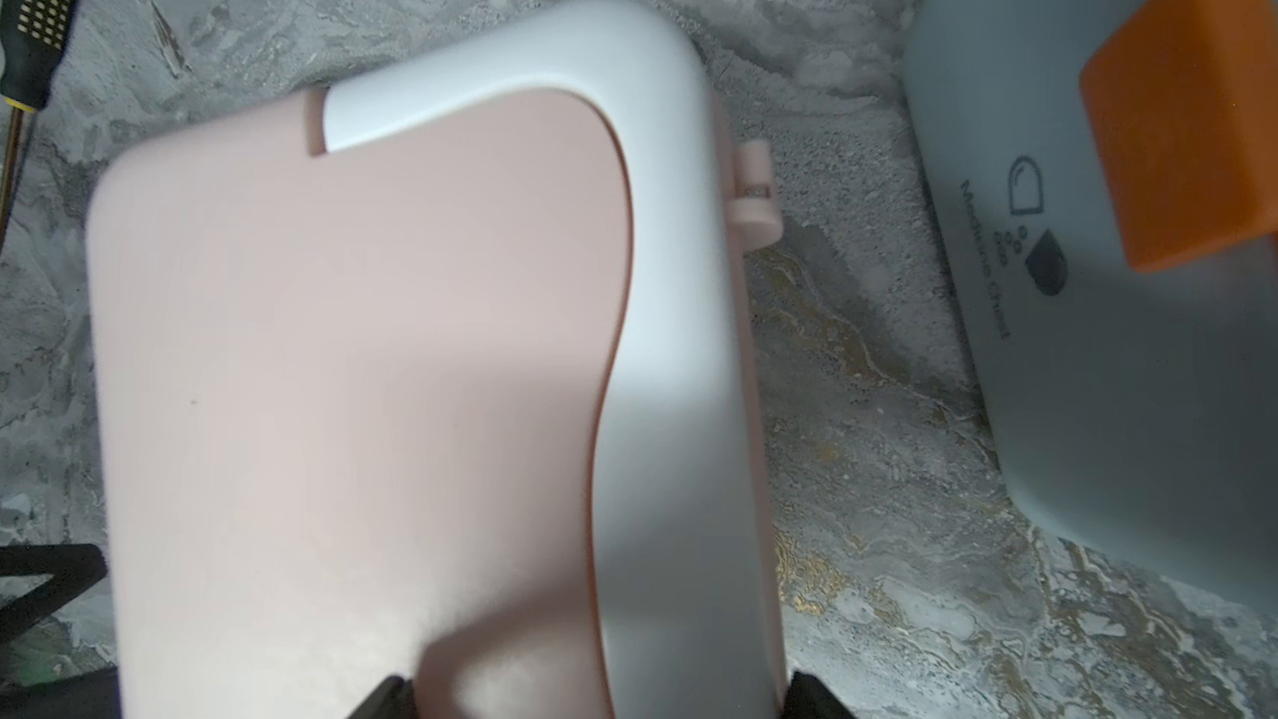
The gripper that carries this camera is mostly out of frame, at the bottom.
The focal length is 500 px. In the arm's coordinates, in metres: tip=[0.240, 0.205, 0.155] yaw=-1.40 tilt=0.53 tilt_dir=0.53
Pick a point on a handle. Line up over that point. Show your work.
Handle: at (677, 377)
Spot straight below the gripper: (609, 707)
Offset right in the image: about 0.014 m
Offset up in the image: about 0.058 m
Image right, in the arm's axes = (cos(yaw), sin(yaw)) = (cos(-1.40), sin(-1.40)) = (0.170, -0.985)
Image up, in the arm's axes = (-sin(yaw), cos(yaw)) = (0.985, 0.170)
Move = offset right * image right + offset up * image up = 0.014 * (0.170, -0.985) + 0.058 * (0.985, 0.170) = (0.060, -0.004) m
Goal = tip + move = (0.240, 0.205) + (0.060, -0.004) = (0.300, 0.201) m
Length of the move = sqrt(0.060^2 + (-0.004)^2) = 0.060 m
Lined up before the move (within 0.02 m)? 0.060 >= 0.02, so no
